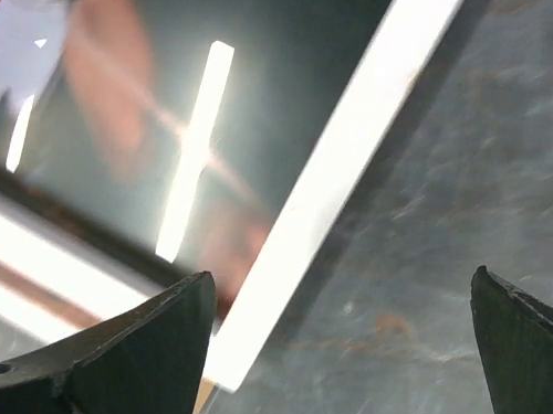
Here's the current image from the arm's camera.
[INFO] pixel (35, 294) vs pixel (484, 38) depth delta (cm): 8.5
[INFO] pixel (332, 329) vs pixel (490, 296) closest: pixel (490, 296)
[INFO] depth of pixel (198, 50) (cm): 21.4
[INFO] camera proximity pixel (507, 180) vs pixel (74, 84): pixel (507, 180)
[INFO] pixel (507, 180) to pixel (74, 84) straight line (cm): 19.6
